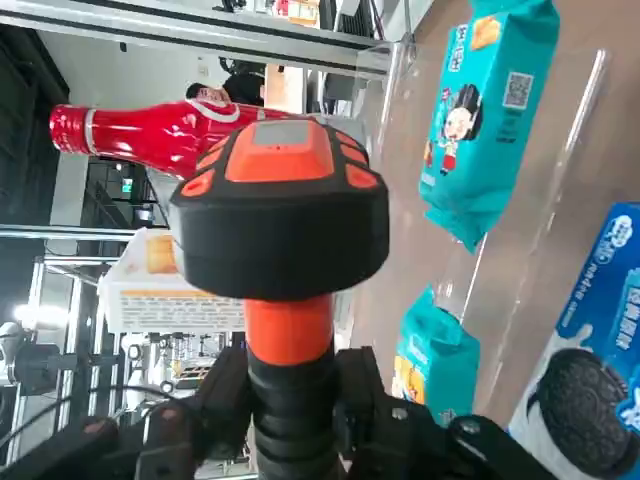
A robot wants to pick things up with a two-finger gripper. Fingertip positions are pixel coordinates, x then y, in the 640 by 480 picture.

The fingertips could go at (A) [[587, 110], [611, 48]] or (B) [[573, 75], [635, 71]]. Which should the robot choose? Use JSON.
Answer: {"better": "B", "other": "slips"}

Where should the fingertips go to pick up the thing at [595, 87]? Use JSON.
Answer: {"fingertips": [[581, 78], [620, 80]]}

